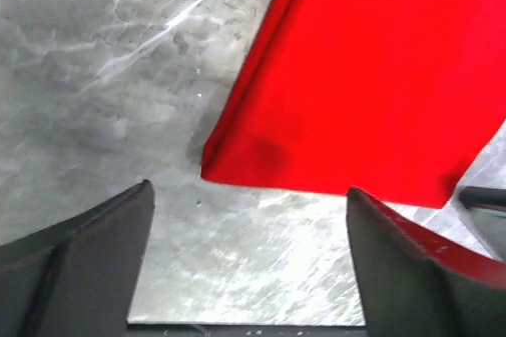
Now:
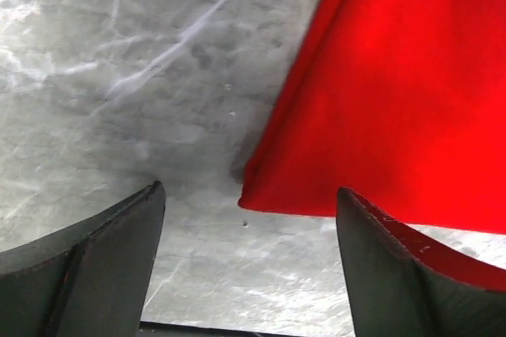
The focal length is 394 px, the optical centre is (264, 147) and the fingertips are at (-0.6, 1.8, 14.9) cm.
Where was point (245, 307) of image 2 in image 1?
[191, 294]
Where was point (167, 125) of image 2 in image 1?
[145, 104]
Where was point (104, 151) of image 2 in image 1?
[86, 129]
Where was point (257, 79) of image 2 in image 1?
[220, 65]
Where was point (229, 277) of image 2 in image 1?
[180, 261]
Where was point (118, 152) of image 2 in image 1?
[98, 130]
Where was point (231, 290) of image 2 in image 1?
[180, 276]
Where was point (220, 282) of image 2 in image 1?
[172, 267]
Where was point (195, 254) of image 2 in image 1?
[153, 237]
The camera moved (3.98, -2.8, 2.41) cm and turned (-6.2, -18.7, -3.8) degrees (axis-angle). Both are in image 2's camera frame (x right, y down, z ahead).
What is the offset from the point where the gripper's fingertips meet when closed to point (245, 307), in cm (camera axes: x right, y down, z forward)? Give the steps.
In image 1: (191, 294)
Lens distortion: small
Corrected for the turn = (191, 294) rotated by (6.2, 18.7, 3.8) degrees = (313, 245)
Disparity in x = 313 - 245 = 68 px
Pixels from centre = 313 - 264 = 49 px
Depth = (focal length · move right - pixels from centre · move ahead) / disparity = (394 · 3.98 - 49 · 2.41) / 68 = (1568.12 - 118.09) / 68 = 1450.03 / 68 = 21.3 cm
Right of the camera = (x - centre x) · depth / focal length = (245 - 264) · 21.3 / 394 = -1.0 cm
Down from the camera = (y - centre y) · depth / focal length = (307 - 147) · 21.3 / 394 = 8.6 cm
From the fingertips = (right, down, depth) - fingertips = (-1.0, 8.6, 21.3) - (-0.6, 1.8, 14.9) = (-0.4, 6.8, 6.4) cm
Between the fingers? no
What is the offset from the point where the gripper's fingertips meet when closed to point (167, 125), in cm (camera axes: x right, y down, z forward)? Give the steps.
In image 1: (145, 104)
Lens distortion: small
Corrected for the turn = (145, 104) rotated by (6.2, 18.7, 3.8) degrees = (281, 59)
Disparity in x = 281 - 167 = 114 px
Pixels from centre = 281 - 264 = 17 px
Depth = (focal length · move right - pixels from centre · move ahead) / disparity = (394 · 3.98 - 17 · 2.41) / 114 = (1568.12 - 40.97) / 114 = 1527.15 / 114 = 13.4 cm
Right of the camera = (x - centre x) · depth / focal length = (167 - 264) · 13.4 / 394 = -3.3 cm
Down from the camera = (y - centre y) · depth / focal length = (125 - 147) · 13.4 / 394 = -0.7 cm
From the fingertips = (right, down, depth) - fingertips = (-3.3, -0.7, 13.4) - (-0.6, 1.8, 14.9) = (-2.7, -2.5, -1.5) cm
Between the fingers? no
